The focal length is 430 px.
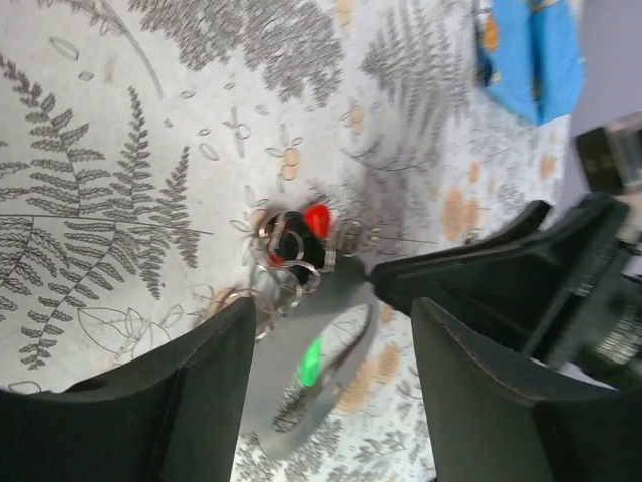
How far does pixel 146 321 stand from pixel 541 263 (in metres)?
0.18

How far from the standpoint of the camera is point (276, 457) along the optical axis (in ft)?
0.74

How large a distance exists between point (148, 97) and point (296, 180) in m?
0.08

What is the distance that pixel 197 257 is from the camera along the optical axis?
18.3 centimetres

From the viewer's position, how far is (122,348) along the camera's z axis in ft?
0.53

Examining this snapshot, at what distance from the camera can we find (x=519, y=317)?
0.673 ft

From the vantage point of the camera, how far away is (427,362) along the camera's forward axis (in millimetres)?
120

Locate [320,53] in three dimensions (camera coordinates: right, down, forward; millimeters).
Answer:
(0, -99, 229)

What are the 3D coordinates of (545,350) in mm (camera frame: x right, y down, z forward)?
(108, 53, 201)

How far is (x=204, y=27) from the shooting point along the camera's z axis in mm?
177

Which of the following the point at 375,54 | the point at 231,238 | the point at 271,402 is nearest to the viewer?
the point at 231,238

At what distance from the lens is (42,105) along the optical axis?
0.14 m

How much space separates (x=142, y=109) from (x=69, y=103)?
2.4cm

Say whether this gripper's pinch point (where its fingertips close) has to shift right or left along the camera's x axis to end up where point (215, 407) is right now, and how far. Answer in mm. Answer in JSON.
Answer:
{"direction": "left", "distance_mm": 29}

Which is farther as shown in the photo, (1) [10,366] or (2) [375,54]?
(2) [375,54]

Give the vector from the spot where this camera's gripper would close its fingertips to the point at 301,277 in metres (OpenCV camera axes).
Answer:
(-0.015, -0.001, 0.075)

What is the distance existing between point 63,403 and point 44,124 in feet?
0.40

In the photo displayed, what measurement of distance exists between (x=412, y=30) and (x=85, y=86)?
0.737 ft

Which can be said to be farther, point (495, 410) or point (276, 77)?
point (276, 77)

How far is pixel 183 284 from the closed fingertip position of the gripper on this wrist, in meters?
0.07

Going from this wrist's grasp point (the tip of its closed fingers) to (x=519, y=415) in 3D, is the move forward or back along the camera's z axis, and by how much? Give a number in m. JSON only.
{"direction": "back", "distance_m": 0.089}

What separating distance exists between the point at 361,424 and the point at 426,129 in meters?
0.21

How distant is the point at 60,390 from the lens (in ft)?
0.49

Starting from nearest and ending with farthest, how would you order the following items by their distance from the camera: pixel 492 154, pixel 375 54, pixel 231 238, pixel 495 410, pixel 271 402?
pixel 495 410 < pixel 231 238 < pixel 271 402 < pixel 375 54 < pixel 492 154

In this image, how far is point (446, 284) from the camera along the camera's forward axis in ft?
0.71

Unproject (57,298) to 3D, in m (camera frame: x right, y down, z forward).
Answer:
(-0.087, 0.019, 0.145)

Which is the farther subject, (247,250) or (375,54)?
(375,54)
